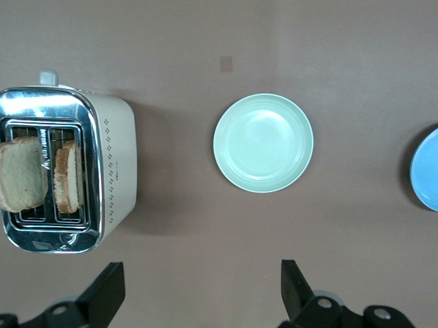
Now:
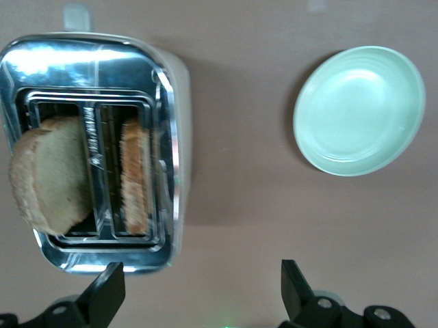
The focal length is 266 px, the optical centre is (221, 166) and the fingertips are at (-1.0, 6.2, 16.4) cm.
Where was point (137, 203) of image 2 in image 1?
[63, 188]
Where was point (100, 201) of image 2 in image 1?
[48, 194]
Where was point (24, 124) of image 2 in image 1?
[2, 140]
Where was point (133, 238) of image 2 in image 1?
[70, 222]
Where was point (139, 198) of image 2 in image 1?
[64, 184]
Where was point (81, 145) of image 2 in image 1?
[40, 156]
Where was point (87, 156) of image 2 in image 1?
[41, 161]
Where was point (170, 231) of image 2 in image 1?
[97, 218]
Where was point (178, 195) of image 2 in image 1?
[100, 190]
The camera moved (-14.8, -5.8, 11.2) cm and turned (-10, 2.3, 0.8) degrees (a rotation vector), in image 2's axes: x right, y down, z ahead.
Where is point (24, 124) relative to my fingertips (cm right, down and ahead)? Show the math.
In image 1: (2, 140)
Lens distortion: small
Corrected for the turn = (2, 140) rotated by (10, -2.3, -0.8) degrees = (-25, 93)
Shift in x = -25 - 24 = -49 px
Pixels from centre = -25 - 221 = -246 px
Depth = (focal length × move right - pixels from centre × move ahead) / shift = (266 × (-14.8) - (-246) × 11.2) / (-49) = (-3936.8 - (-2755.2)) / (-49) = -1181.6 / (-49) = 24.1 cm
Right of the camera ≈ -18.1 cm
Down from the camera ≈ -3.9 cm
From the fingertips = (right, down, depth) - fingertips = (-18.1, -3.9, 24.1) - (-1.0, 6.2, 16.4) = (-17.1, -10.1, 7.7) cm
Would closing now pinch that exact spot? no
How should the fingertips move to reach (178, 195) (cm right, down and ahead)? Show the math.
In image 1: (100, 190)
Lens distortion: small
Corrected for the turn = (100, 190) rotated by (10, -2.3, -0.8) degrees = (87, 145)
Shift in x = 87 - 178 = -91 px
Pixels from centre = 87 - 221 = -134 px
Depth = (focal length × move right - pixels from centre × move ahead) / shift = (266 × (-14.8) - (-134) × 11.2) / (-91) = (-3936.8 - (-1500.8)) / (-91) = -2436 / (-91) = 26.8 cm
Right of the camera = (x - centre x) × depth / focal length = (178 - 221) × 26.8 / 266 = -4.3 cm
Down from the camera = (y - centre y) × depth / focal length = (195 - 166) × 26.8 / 266 = 2.9 cm
From the fingertips = (right, down, depth) - fingertips = (-4.3, 2.9, 26.8) - (-1.0, 6.2, 16.4) = (-3.3, -3.3, 10.4) cm
Would closing now pinch that exact spot? no
